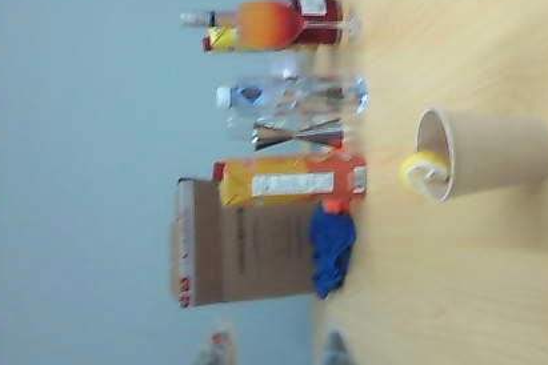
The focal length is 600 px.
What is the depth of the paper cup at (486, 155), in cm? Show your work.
Actual size ≈ 5.8 cm
Endpoints: (486, 115), (486, 189)
Size in the image = 189 - 115 = 74 px
Depth = focal length * actual size / size in the image = 600 * 5.8 / 74 = 47.0 cm
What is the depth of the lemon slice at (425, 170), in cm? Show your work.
Actual size ≈ 3.7 cm
Endpoints: (425, 151), (425, 195)
Size in the image = 195 - 151 = 44 px
Depth = focal length * actual size / size in the image = 600 * 3.7 / 44 = 50.5 cm
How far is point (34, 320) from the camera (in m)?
1.734
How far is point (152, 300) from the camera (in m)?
1.854
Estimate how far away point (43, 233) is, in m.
1.802
